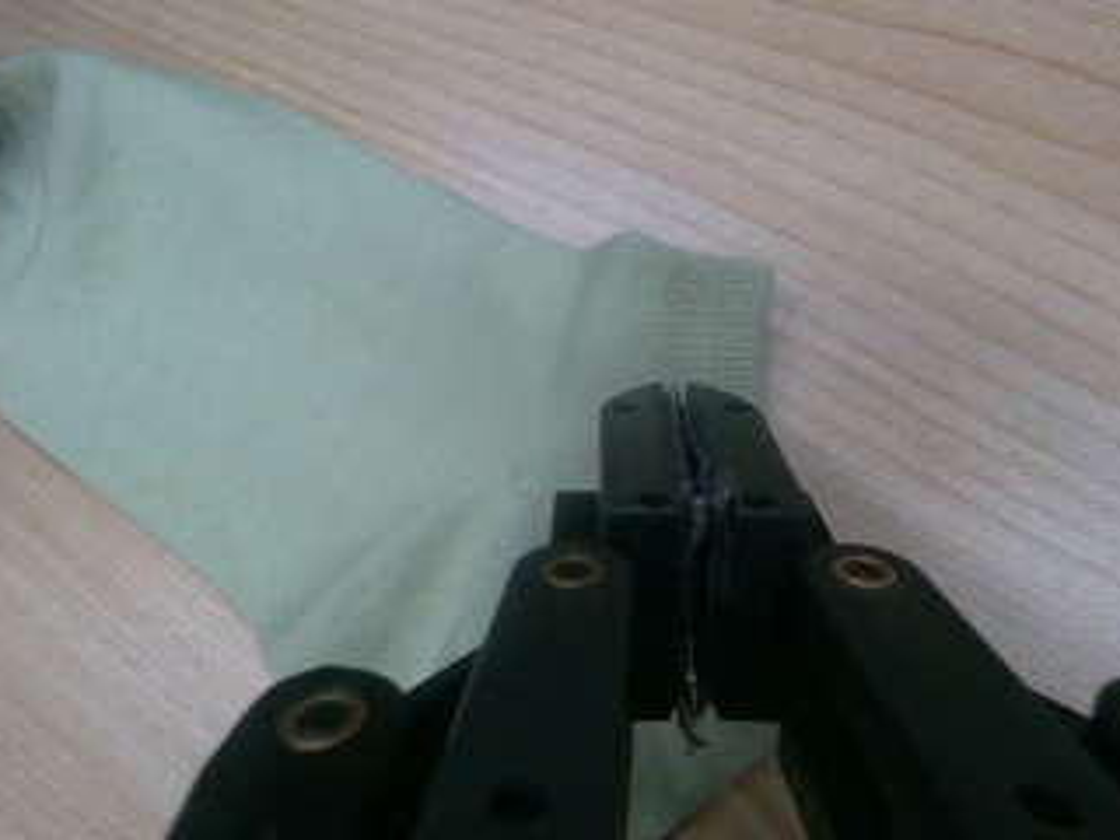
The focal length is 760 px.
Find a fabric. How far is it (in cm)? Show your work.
Position in the image: (295, 351)
Opposite edges: (226, 597), (373, 159)
Size in pixels = √((373 - 226)² + (597 - 159)²) = 462 px
True size ≈ 8.3 cm
Depth = focal length × true size / size in pixels = 760 × 8.3 / 462 = 13.7 cm
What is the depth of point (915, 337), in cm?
12.0
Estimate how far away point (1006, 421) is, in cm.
11.4
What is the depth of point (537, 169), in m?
0.14
